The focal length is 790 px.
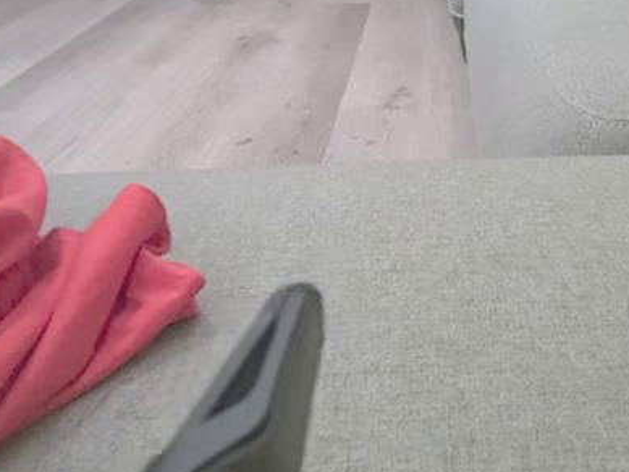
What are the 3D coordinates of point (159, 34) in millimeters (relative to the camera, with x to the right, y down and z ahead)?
(-387, -519, 2155)

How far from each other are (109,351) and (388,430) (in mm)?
97

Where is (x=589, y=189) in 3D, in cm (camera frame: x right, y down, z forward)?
(13.2, -2.2, 36.6)

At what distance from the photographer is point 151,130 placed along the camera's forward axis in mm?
1542

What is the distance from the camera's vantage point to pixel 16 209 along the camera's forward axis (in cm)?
26.8

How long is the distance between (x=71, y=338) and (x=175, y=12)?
224.5 cm

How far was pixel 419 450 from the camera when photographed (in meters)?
0.225

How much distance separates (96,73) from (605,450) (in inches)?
70.81

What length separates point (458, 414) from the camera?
0.767ft

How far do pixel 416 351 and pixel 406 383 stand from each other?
0.017 metres

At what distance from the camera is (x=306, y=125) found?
1504 mm

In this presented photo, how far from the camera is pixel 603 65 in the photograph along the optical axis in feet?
2.082

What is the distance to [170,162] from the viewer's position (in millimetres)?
1393

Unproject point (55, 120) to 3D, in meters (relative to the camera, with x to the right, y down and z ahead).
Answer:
(-0.478, -0.219, 1.619)

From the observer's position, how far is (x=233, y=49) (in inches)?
78.15

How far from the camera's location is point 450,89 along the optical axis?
5.385ft

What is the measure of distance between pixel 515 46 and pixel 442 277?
1.886 feet
